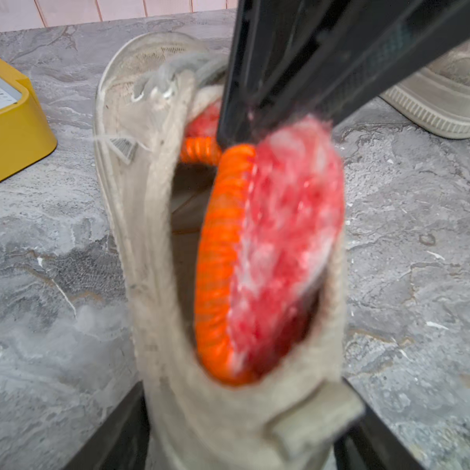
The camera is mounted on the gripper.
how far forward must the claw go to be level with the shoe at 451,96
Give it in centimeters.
22.2cm
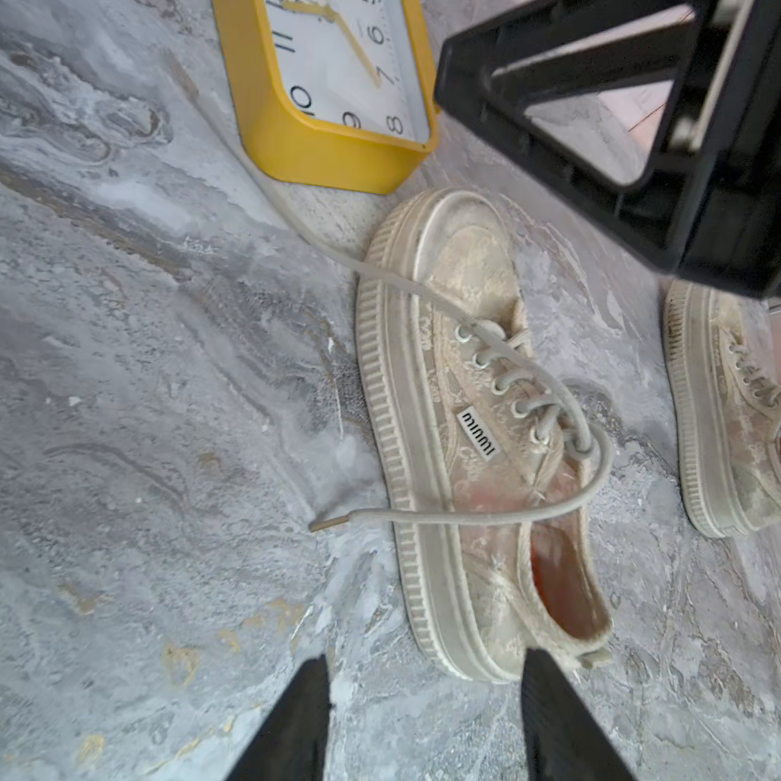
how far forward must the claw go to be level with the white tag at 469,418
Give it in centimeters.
13.2cm
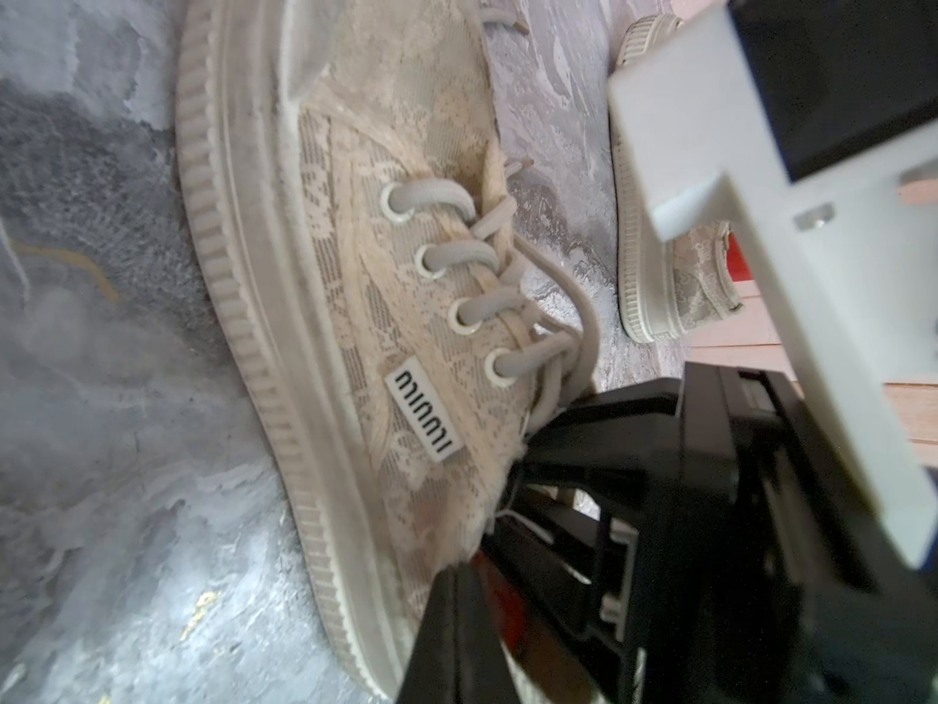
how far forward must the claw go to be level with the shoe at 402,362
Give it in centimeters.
2.4cm
